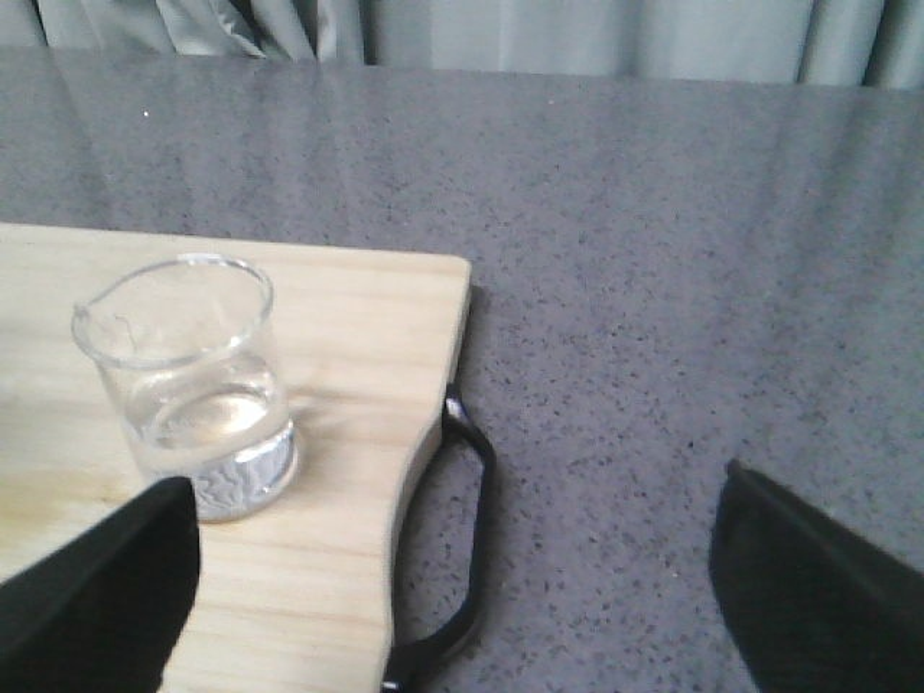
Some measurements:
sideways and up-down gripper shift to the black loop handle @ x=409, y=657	Left 0.6 inches, down 2.6 inches.
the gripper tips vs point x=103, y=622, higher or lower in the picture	Higher.
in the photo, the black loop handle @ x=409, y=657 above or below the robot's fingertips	Below.
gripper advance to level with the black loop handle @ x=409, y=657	1.5 inches.
